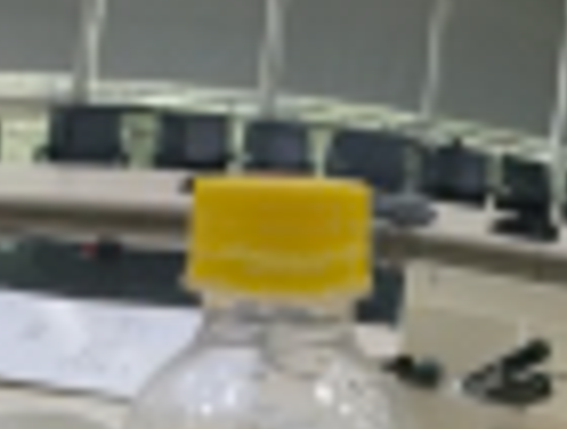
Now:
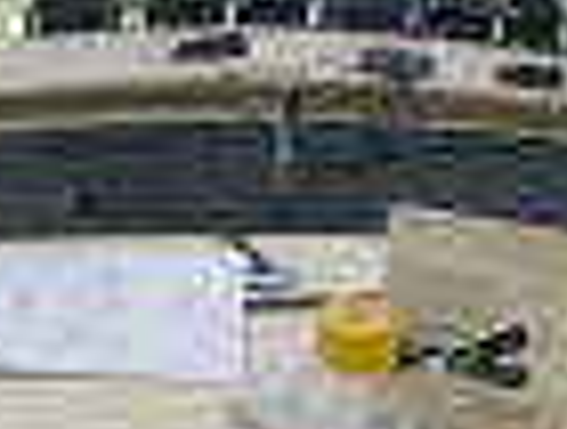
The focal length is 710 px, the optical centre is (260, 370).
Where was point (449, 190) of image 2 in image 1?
hidden
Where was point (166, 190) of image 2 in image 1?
hidden
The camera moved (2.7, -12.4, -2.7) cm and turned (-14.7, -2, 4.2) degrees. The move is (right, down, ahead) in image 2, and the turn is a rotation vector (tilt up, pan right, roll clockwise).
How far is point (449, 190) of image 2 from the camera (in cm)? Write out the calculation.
Match in image 1: hidden, so can't triangulate
Depth by eye ~ 245.1 cm
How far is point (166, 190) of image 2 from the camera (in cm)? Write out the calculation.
Match in image 1: hidden, so can't triangulate
Depth by eye ~ 226.4 cm
